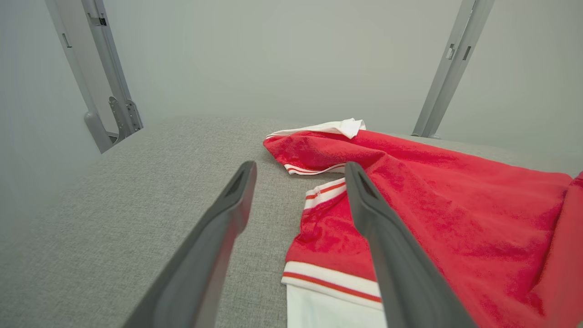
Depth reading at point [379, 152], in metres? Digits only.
0.23
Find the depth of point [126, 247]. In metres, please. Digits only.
0.19
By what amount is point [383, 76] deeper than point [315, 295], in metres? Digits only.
0.45
